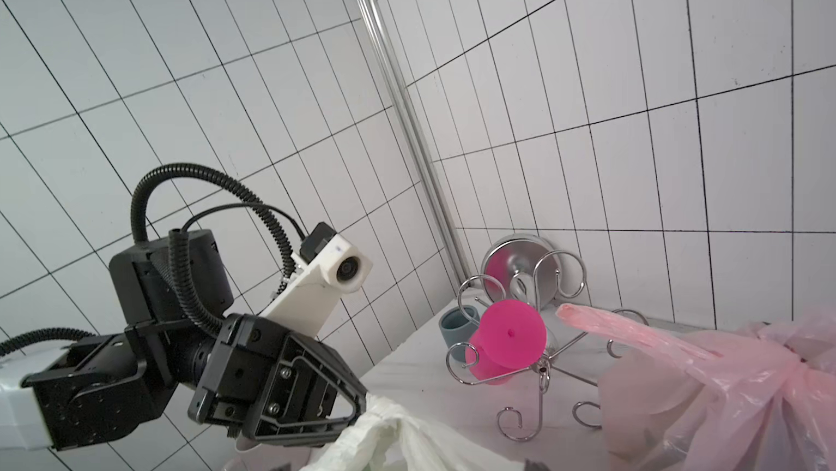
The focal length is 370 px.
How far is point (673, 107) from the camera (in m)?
0.448
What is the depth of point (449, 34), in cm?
65.3
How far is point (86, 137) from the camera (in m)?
0.529
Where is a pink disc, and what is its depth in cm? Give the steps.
Position in the image: (512, 329)
Edges: (480, 321), (544, 350)
Size in the image = √((544 − 480)² + (350 − 321)²) = 70 px
True size ≈ 7.7 cm
Distance from the camera = focal length × true size / size in the image = 370 × 7.7 / 70 = 40.7 cm
